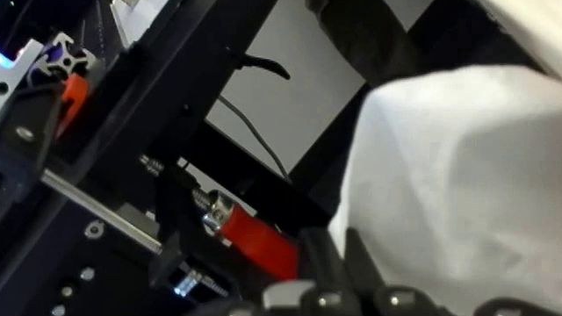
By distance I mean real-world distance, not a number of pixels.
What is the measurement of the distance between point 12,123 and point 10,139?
0.040 feet

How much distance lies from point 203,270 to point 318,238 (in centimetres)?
12.2

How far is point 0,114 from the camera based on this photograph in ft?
0.813

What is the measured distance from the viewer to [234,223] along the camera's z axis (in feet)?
1.175

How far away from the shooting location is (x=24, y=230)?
0.301 meters

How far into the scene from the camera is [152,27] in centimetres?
31.7

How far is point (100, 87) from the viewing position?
0.306 m

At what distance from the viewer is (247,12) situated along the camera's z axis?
273 mm

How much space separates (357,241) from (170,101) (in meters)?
0.139

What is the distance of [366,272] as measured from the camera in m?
0.143

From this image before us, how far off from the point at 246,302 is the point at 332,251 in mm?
36

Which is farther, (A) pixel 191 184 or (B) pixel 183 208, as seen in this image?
(A) pixel 191 184

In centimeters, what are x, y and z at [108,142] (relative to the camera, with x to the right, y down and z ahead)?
(-7.5, -0.7, 27.4)

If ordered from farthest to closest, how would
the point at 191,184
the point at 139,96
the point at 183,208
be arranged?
the point at 191,184
the point at 183,208
the point at 139,96

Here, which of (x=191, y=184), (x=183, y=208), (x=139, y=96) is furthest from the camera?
(x=191, y=184)

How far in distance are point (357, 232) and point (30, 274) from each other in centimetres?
17.6

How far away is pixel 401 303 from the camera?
128 millimetres

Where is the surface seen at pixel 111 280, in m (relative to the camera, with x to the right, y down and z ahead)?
(-0.102, 0.073, 0.373)

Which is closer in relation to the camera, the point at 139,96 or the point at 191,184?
the point at 139,96

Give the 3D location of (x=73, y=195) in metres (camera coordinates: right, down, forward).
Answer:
(-0.085, 0.015, 0.257)

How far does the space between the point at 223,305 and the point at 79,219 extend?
0.174m

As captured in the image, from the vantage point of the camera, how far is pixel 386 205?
17.3 cm
